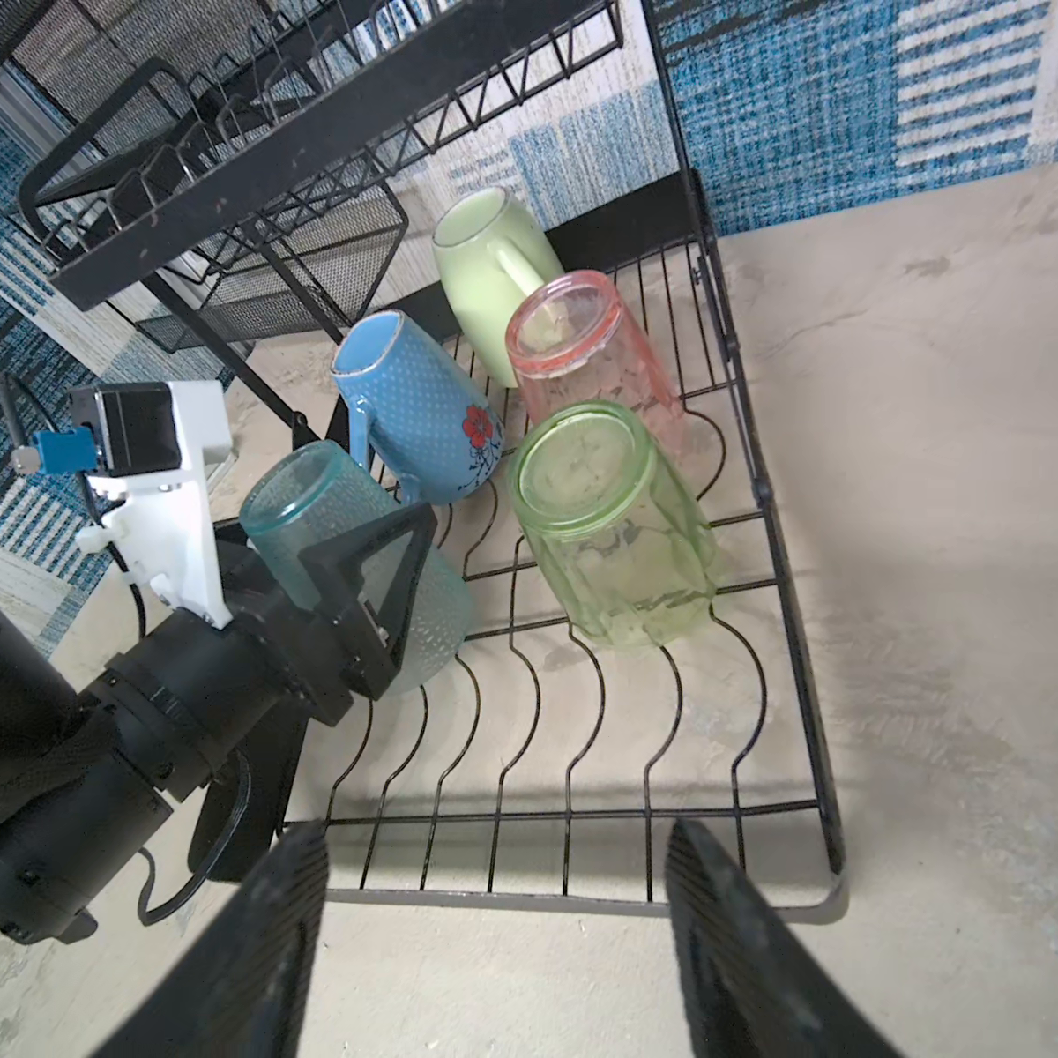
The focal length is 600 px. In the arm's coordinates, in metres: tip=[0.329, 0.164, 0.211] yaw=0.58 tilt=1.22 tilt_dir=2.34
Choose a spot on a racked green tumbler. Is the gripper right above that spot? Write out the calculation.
Racked green tumbler: at (611, 532)
Going straight down, the gripper lands at: (732, 985)
Gap right in the picture ~ 0.004 m
Gap up in the picture ~ 0.130 m
Picture right, in the arm's axes = (cos(yaw), sin(yaw)) = (cos(0.58), sin(0.58)) = (0.836, 0.548)
Picture up, in the arm's axes = (-sin(yaw), cos(yaw)) = (-0.548, 0.836)
Move = gap right * picture right + gap up * picture up = 0.004 * (0.836, 0.548) + 0.130 * (-0.548, 0.836) = (-0.068, 0.111) m
Target = tip + move = (0.329, 0.164) + (-0.068, 0.111) = (0.261, 0.275) m
Distance to move = sqrt((-0.068)**2 + 0.111**2) = 0.130 m
Lined up (within 0.02 m)? 0.130 >= 0.02, so no
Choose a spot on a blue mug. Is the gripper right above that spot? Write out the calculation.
Blue mug: at (418, 413)
Going straight down, the gripper lands at: (732, 985)
Gap right in the picture ~ -0.102 m
Gap up in the picture ~ 0.260 m
Picture right, in the arm's axes = (cos(yaw), sin(yaw)) = (cos(0.58), sin(0.58)) = (0.836, 0.548)
Picture up, in the arm's axes = (-sin(yaw), cos(yaw)) = (-0.548, 0.836)
Move = gap right * picture right + gap up * picture up = -0.102 * (0.836, 0.548) + 0.260 * (-0.548, 0.836) = (-0.228, 0.161) m
Target = tip + move = (0.329, 0.164) + (-0.228, 0.161) = (0.101, 0.325) m
Distance to move = sqrt((-0.228)**2 + 0.161**2) = 0.279 m
Lined up (within 0.02 m)? 0.279 >= 0.02, so no
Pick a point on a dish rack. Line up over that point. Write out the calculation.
Dish rack: at (527, 898)
Going straight down, the gripper lands at: (732, 985)
Gap right in the picture ~ -0.083 m
Gap up in the picture ~ 0.033 m
Picture right, in the arm's axes = (cos(yaw), sin(yaw)) = (cos(0.58), sin(0.58)) = (0.836, 0.548)
Picture up, in the arm's axes = (-sin(yaw), cos(yaw)) = (-0.548, 0.836)
Move = gap right * picture right + gap up * picture up = -0.083 * (0.836, 0.548) + 0.033 * (-0.548, 0.836) = (-0.087, -0.018) m
Target = tip + move = (0.329, 0.164) + (-0.087, -0.018) = (0.242, 0.146) m
Distance to move = sqrt((-0.087)**2 + (-0.018)**2) = 0.089 m
Lined up to begin with (within 0.02 m)? 0.089 >= 0.02, so no
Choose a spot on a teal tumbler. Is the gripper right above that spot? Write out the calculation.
Teal tumbler: at (299, 500)
Going straight down, the gripper lands at: (732, 985)
Gap right in the picture ~ -0.119 m
Gap up in the picture ~ 0.154 m
Picture right, in the arm's axes = (cos(yaw), sin(yaw)) = (cos(0.58), sin(0.58)) = (0.836, 0.548)
Picture up, in the arm's axes = (-sin(yaw), cos(yaw)) = (-0.548, 0.836)
Move = gap right * picture right + gap up * picture up = -0.119 * (0.836, 0.548) + 0.154 * (-0.548, 0.836) = (-0.184, 0.064) m
Target = tip + move = (0.329, 0.164) + (-0.184, 0.064) = (0.145, 0.228) m
Distance to move = sqrt((-0.184)**2 + 0.064**2) = 0.195 m
Lined up (within 0.02 m)? 0.195 >= 0.02, so no
